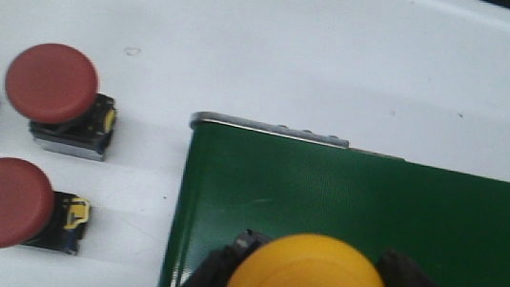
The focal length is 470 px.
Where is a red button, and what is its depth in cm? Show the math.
Pixel: (51, 78)
Opposite edges: (51, 44), (51, 123)
Span in the image = 123 - 44 = 79 px
True span ≈ 3.7 cm
Depth = focal length × true span / span in the image = 470 × 3.7 / 79 = 22.0 cm
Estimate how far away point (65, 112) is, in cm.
21.1
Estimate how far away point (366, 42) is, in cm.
34.7
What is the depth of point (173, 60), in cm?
30.7
